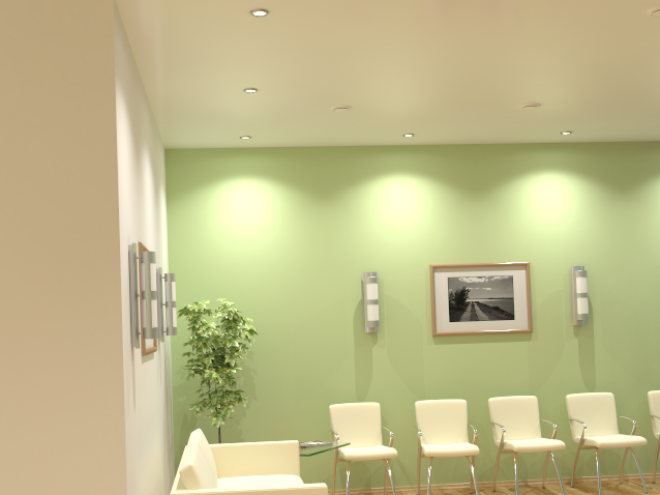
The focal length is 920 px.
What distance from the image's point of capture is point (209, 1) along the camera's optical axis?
4.88 meters

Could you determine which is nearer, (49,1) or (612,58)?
(49,1)

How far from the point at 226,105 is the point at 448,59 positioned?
188 centimetres

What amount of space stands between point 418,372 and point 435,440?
27.3 inches

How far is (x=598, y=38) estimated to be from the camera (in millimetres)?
5821

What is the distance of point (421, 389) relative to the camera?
8841 millimetres

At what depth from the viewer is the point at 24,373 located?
4.48m

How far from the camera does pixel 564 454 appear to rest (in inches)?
352

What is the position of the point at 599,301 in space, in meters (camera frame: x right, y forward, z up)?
(2.67, 9.12, -0.54)

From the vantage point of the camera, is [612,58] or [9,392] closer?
[9,392]

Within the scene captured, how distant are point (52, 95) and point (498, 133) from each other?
4.98 meters

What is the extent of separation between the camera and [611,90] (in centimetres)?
716

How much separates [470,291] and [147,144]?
3755mm

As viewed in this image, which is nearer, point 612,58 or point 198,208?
point 612,58

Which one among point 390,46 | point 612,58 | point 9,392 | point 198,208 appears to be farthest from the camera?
point 198,208

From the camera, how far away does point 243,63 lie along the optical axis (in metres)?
6.05

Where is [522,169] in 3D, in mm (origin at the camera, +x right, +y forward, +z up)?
(1900, 9140, 765)

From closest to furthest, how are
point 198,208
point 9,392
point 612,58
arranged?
point 9,392, point 612,58, point 198,208

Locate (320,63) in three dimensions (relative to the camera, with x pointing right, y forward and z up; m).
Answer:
(-0.07, 6.12, 1.21)

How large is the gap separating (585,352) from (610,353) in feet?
0.88

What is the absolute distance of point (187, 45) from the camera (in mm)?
5606

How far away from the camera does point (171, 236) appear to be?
8.69 m

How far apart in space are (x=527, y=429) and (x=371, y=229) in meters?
2.42
